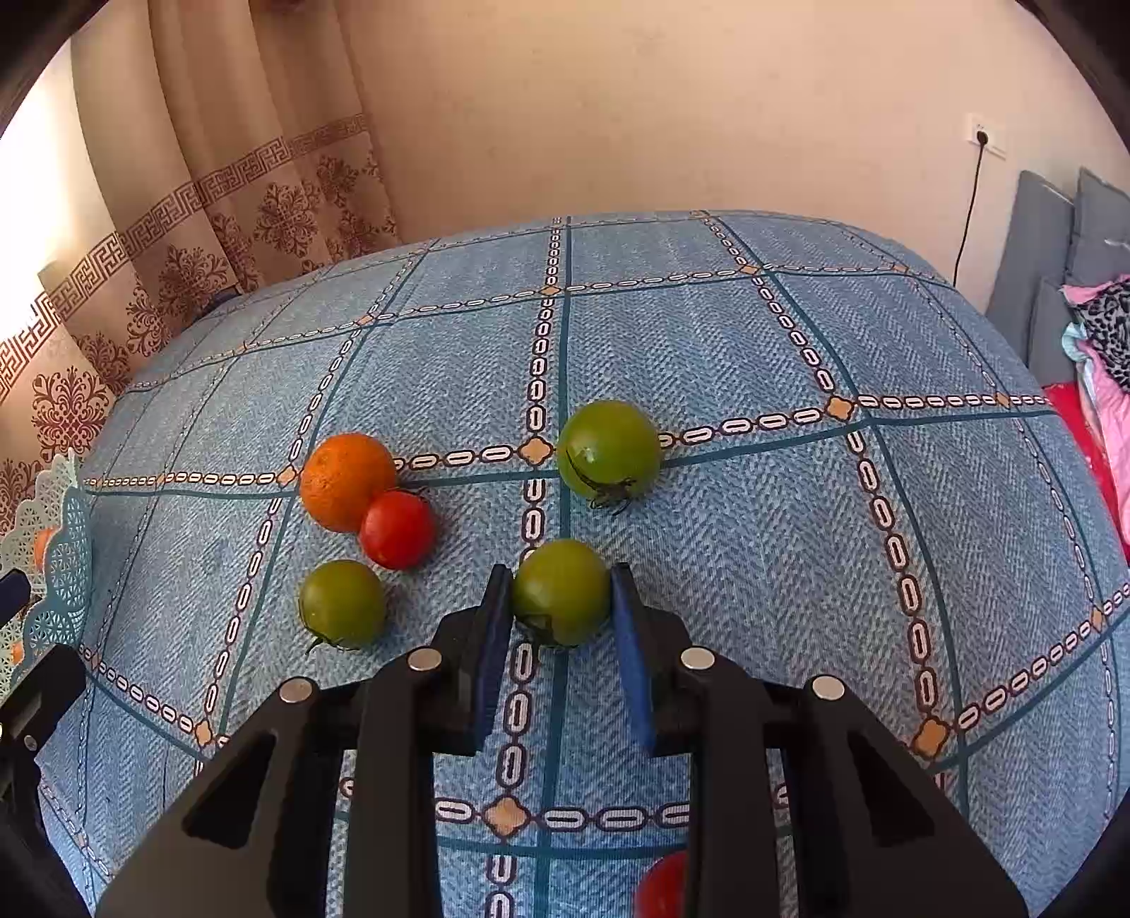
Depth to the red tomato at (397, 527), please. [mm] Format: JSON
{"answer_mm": 133}

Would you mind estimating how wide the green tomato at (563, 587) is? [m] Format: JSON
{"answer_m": 0.027}

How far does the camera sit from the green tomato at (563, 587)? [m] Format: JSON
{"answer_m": 0.107}

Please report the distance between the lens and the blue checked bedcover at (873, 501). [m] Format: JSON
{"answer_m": 0.127}

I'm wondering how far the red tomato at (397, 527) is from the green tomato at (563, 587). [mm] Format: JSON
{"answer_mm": 60}

